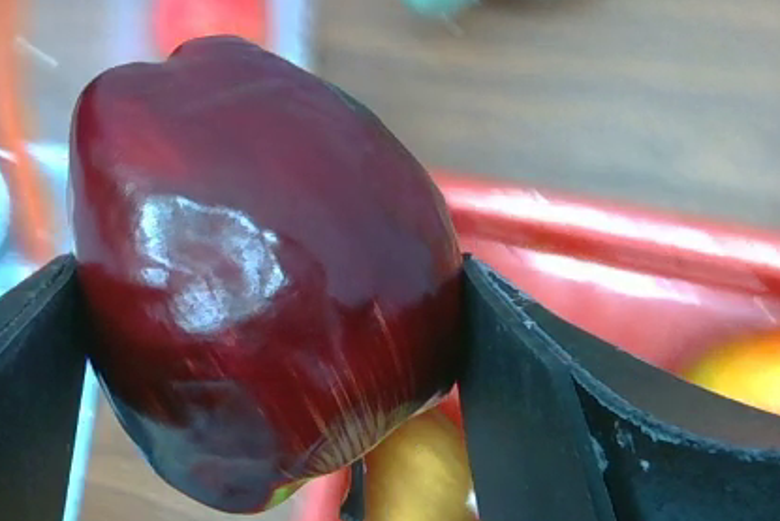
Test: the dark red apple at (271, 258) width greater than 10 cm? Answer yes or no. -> No
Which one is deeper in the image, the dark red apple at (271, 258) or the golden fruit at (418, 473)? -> The golden fruit
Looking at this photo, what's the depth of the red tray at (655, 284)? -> 36.0 cm
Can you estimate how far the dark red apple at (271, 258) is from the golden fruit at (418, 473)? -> 26.7 cm
